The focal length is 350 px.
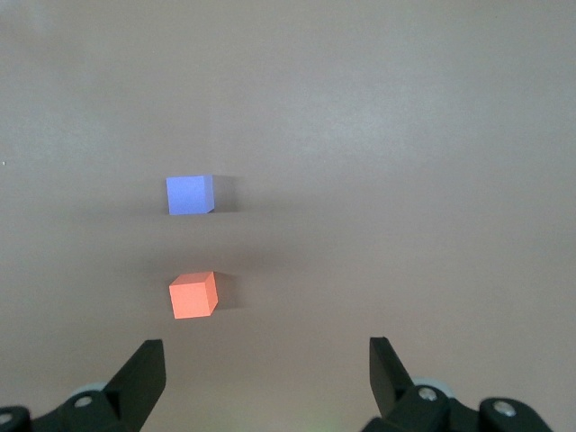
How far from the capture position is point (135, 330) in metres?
0.673

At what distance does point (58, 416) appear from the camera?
0.100 metres

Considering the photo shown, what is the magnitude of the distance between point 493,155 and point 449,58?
180 mm

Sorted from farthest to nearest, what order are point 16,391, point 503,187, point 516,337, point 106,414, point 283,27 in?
point 16,391 → point 516,337 → point 503,187 → point 283,27 → point 106,414

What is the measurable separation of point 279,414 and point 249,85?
630mm

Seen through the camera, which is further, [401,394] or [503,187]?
[503,187]

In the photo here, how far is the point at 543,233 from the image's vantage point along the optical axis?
2.012 ft

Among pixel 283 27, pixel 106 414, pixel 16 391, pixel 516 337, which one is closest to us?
pixel 106 414

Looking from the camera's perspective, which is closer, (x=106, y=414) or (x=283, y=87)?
(x=106, y=414)

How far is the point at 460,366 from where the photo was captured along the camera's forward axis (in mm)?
666

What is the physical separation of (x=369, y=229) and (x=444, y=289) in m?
0.181

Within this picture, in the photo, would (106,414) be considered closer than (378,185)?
Yes

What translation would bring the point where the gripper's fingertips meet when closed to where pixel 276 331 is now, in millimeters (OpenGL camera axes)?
(-15, -158, -500)

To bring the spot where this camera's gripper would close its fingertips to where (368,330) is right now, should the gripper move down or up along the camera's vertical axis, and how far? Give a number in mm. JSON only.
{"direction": "down", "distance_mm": 155}

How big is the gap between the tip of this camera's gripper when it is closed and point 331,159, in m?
0.473

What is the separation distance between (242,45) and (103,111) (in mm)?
265

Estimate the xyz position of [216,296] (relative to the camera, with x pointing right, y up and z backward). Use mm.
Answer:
(-136, -146, -643)

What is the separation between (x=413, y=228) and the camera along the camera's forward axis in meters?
0.619

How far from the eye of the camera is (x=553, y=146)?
0.586 meters

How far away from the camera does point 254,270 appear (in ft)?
2.109

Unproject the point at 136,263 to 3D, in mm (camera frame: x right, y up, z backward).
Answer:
(-287, -86, -647)

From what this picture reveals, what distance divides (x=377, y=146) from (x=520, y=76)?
25.7 centimetres

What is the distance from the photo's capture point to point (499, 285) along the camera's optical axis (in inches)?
24.93

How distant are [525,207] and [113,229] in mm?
738

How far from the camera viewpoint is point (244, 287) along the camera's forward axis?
25.58 inches

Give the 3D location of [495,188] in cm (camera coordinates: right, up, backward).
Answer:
(35.7, 5.0, -60.2)

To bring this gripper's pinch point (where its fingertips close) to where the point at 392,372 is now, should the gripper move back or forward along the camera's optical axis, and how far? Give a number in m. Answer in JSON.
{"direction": "back", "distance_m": 0.045}
